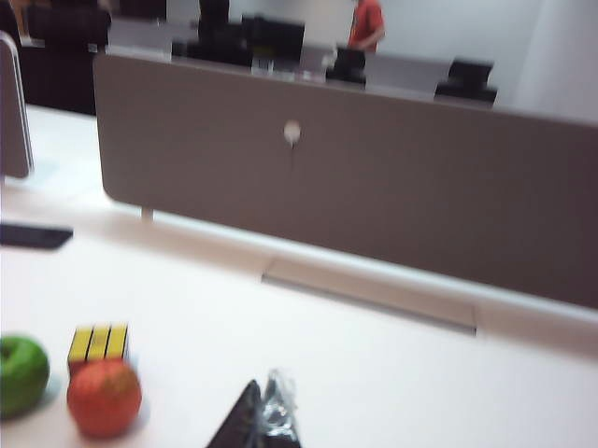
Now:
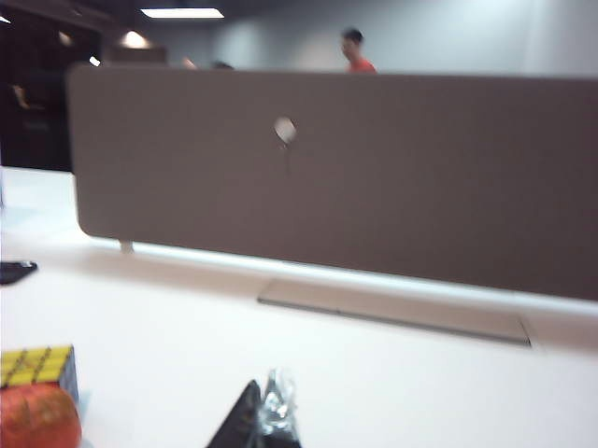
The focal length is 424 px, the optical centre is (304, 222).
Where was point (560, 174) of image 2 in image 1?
[521, 195]
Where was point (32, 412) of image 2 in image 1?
[112, 384]
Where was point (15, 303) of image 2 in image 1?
[62, 271]
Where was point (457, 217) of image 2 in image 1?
[433, 220]
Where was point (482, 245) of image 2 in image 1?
[451, 245]
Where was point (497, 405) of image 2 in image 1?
[437, 383]
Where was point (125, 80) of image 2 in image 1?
[150, 71]
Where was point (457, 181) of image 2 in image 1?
[436, 191]
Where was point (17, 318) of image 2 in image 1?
[67, 286]
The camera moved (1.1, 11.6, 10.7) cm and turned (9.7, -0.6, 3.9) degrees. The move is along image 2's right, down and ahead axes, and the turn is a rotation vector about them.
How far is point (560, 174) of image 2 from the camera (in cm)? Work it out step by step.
In image 1: (521, 195)
Lens distortion: small
Corrected for the turn = (521, 195) rotated by (-9.7, 0.6, -3.9) degrees = (527, 252)
Shift in y = 252 - 174 = 78 px
Pixels from centre = 252 - 222 = 30 px
Depth = (focal length * move down - pixels from centre * move ahead) / shift = (424 * 11.6 - 30 * 10.7) / 78 = (4918.4 - 321) / 78 = 4597.4 / 78 = 58.9 cm
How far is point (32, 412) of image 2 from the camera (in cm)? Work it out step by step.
In image 1: (112, 384)
Lens distortion: small
Corrected for the turn = (112, 384) rotated by (-9.7, 0.6, -3.9) degrees = (116, 486)
Shift in x = 116 - 32 = 84 px
Pixels from centre = 116 - 304 = -188 px
Depth = (focal length * move right - pixels from centre * move ahead) / shift = (424 * 1.1 - (-188) * 10.7) / 84 = (466.4 - (-2011.6)) / 84 = 2478 / 84 = 29.5 cm
